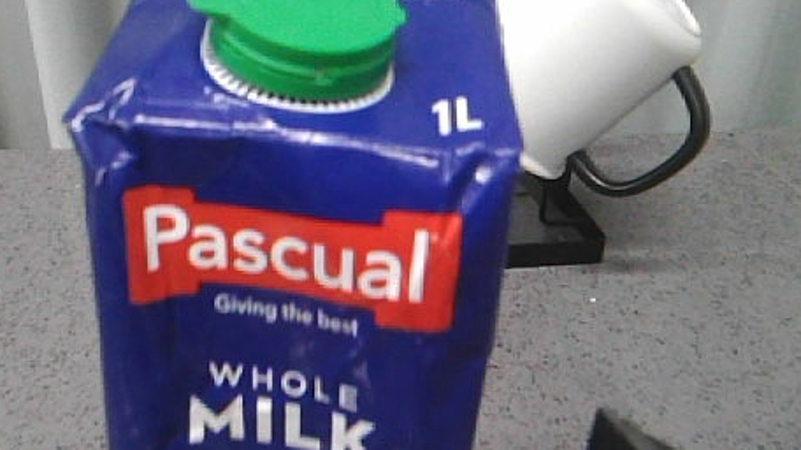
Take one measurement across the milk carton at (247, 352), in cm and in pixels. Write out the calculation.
Physical span ≈ 6.8 cm
Opposite edges: (102, 352), (489, 352)
Span in pixels = 489 - 102 = 387 px
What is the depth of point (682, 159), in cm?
39.0
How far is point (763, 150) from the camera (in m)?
0.587
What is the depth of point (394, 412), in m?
0.151
